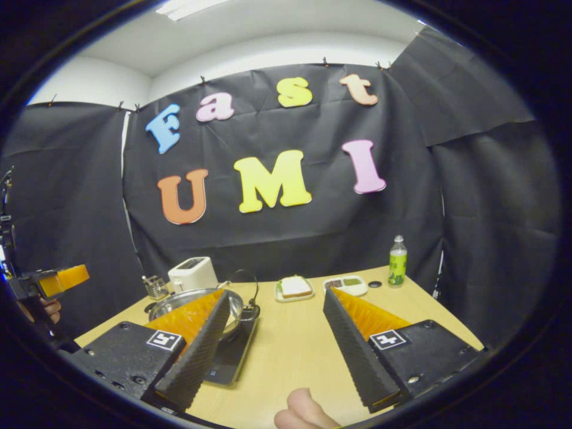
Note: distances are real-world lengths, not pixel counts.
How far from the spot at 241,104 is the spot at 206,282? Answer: around 108.9 centimetres
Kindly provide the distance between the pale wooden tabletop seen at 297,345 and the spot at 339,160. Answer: around 89.4 centimetres
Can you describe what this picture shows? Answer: Two gripper jaws with orange inner parts reach over a pale wooden table holding a pot, a white toaster, bread and a bottle, in front of black curtains with colourful letters spelling "Fast UMI".
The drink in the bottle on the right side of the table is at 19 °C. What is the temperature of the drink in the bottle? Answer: The drink in the bottle is at 19 °C.
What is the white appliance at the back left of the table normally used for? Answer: Toasting bread
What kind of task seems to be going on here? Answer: Preparing food
